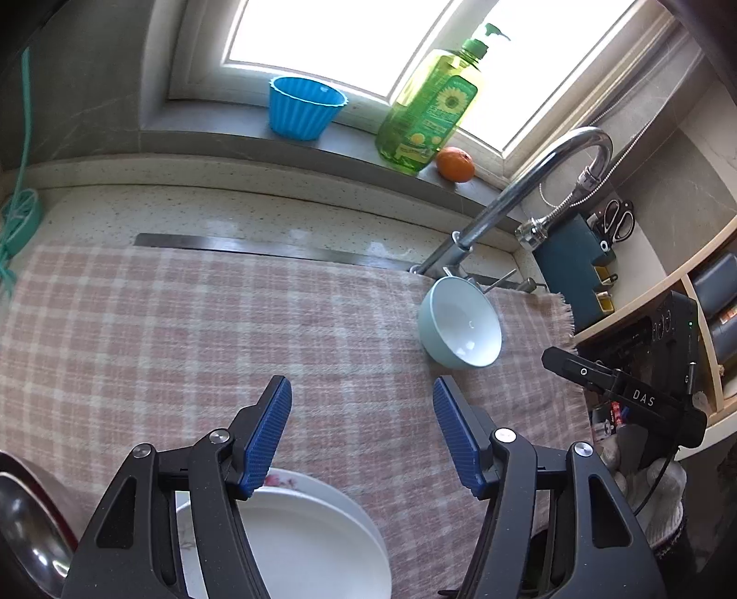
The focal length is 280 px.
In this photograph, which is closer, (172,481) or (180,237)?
(172,481)

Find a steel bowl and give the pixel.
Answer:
(23, 530)

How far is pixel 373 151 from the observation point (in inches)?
15.86

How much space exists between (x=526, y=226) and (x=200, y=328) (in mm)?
492

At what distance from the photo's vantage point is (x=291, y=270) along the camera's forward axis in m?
0.301

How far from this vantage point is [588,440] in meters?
0.390

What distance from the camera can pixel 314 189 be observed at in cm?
39.0

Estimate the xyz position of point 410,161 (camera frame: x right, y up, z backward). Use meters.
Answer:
(0.074, 0.227, -0.400)

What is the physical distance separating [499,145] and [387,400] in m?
0.649

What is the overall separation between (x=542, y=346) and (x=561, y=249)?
260mm

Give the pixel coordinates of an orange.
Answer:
(455, 165)

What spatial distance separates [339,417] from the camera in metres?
0.243

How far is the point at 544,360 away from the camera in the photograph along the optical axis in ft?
0.607

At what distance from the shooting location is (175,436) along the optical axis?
0.568ft

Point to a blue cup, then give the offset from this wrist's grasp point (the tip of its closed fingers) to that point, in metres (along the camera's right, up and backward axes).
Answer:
(304, 108), offset (-0.073, 0.279, -0.153)

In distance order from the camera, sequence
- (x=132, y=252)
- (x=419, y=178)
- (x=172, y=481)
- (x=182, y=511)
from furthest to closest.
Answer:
(x=419, y=178), (x=132, y=252), (x=182, y=511), (x=172, y=481)

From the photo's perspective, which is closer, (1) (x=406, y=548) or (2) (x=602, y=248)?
(1) (x=406, y=548)

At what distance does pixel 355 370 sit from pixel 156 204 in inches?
13.31

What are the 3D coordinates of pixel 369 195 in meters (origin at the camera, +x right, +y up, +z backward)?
(0.009, 0.173, -0.418)

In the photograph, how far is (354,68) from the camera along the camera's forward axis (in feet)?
1.144

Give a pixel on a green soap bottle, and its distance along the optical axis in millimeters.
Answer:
(429,115), 324 millimeters
